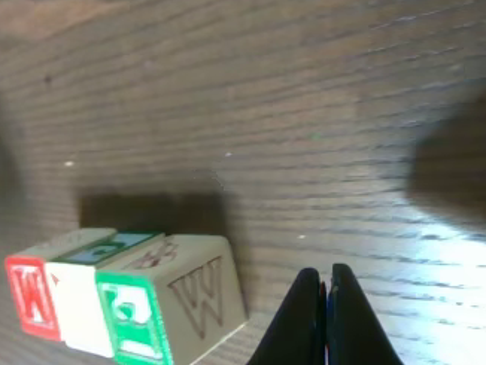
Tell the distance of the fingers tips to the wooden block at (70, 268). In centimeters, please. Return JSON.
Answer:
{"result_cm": 9.6}
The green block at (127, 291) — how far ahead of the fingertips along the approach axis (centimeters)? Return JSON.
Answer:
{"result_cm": 3.2}
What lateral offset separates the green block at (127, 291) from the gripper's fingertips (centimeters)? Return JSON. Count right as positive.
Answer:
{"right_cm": -5.3}
